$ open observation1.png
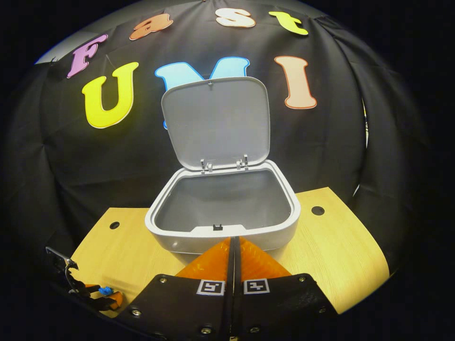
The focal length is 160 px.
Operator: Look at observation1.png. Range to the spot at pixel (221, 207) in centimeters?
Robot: 36.4
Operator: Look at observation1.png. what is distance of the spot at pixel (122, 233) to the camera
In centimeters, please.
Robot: 43.6
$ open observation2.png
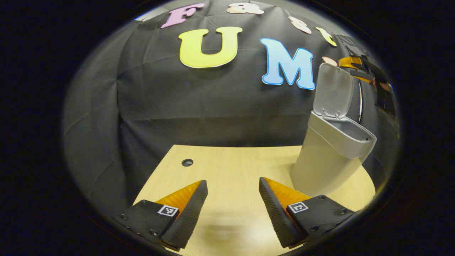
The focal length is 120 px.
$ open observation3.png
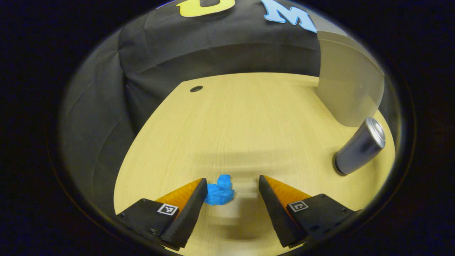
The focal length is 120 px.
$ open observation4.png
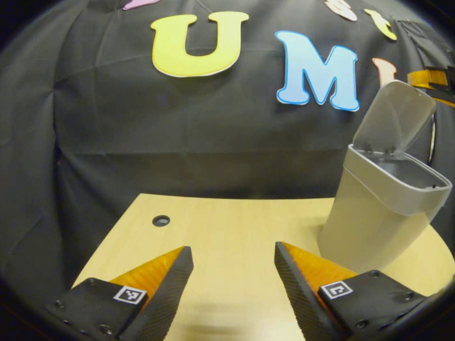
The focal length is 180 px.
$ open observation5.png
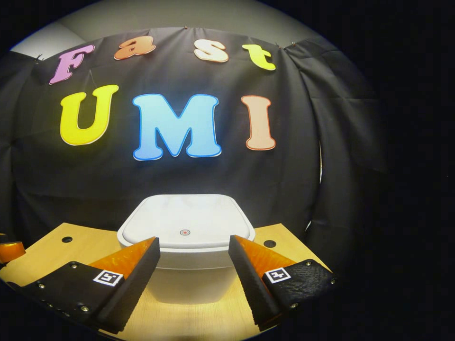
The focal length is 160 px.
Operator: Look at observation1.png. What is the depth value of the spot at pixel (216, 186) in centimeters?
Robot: 32.7
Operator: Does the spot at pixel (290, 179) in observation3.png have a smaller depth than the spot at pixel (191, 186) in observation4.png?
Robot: Yes.
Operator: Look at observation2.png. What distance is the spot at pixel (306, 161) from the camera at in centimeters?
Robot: 31.7
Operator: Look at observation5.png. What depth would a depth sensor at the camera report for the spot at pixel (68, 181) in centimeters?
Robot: 37.2
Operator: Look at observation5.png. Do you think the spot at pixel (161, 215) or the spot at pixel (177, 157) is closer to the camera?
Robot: spot at pixel (161, 215)
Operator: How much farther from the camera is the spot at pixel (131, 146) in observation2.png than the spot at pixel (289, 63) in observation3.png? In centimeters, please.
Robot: 29.8
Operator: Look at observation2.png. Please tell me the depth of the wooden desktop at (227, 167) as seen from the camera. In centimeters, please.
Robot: 48.6
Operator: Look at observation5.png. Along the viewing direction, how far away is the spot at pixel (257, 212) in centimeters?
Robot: 72.7
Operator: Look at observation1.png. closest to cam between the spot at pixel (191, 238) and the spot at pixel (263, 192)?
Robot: spot at pixel (191, 238)
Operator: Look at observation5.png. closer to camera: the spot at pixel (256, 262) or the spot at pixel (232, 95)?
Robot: spot at pixel (256, 262)
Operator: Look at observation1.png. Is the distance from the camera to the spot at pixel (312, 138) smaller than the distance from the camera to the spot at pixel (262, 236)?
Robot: No.
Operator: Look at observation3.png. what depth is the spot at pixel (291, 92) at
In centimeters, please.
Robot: 33.6
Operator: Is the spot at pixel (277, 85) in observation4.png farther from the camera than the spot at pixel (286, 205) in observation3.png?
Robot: Yes.
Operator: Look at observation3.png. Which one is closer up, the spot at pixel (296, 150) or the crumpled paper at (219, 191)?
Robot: crumpled paper at (219, 191)
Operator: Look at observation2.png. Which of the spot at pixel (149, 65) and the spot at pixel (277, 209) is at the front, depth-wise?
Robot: spot at pixel (277, 209)
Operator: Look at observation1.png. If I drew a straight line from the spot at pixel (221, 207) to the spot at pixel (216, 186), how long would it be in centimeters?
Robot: 7.4
